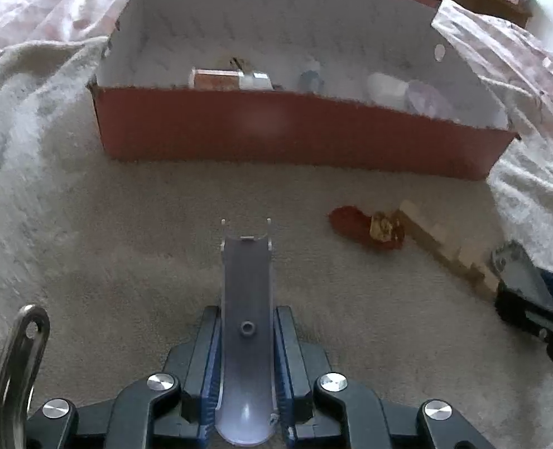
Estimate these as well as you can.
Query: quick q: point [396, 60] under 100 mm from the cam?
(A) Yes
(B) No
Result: (B)
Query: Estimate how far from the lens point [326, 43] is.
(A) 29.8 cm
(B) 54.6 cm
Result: (A)
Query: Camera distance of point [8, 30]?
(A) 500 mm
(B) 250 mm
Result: (B)
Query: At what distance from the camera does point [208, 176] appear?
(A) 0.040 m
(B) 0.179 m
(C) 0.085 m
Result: (B)
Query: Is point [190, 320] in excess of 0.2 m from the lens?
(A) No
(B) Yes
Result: (A)
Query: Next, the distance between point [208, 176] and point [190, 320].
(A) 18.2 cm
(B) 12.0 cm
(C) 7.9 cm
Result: (C)
